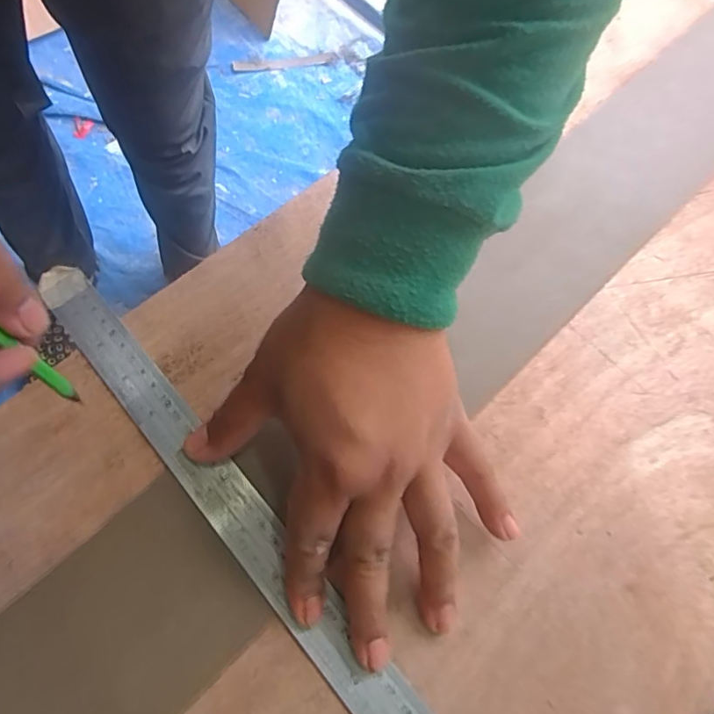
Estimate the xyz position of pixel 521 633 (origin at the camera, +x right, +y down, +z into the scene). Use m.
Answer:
(0.070, 0.125, 0.311)

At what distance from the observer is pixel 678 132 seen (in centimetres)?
43.1

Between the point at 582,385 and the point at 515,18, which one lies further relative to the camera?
the point at 582,385

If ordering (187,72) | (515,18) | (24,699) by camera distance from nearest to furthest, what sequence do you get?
(515,18)
(24,699)
(187,72)

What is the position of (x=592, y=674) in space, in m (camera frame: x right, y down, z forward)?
(0.100, 0.140, 0.311)

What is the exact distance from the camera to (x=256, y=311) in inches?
12.97

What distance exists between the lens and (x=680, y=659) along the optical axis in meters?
0.32

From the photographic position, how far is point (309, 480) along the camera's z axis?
0.25 metres

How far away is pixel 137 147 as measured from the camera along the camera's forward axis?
62.7cm

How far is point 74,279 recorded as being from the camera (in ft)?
1.00

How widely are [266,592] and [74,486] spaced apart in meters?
0.11

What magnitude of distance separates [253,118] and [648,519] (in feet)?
3.52

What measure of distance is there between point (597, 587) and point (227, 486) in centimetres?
18.8

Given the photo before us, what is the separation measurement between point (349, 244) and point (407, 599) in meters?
0.18

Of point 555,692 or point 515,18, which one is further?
point 555,692

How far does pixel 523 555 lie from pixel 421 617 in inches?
2.45

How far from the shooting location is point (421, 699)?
0.952ft

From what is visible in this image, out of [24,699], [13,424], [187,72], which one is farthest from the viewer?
[187,72]

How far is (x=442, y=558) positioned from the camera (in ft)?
0.91

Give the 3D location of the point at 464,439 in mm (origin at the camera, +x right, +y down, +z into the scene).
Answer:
(44, 34, 281)

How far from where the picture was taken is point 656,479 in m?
0.35

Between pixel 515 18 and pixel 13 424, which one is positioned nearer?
pixel 515 18

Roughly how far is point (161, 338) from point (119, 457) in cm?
6.9
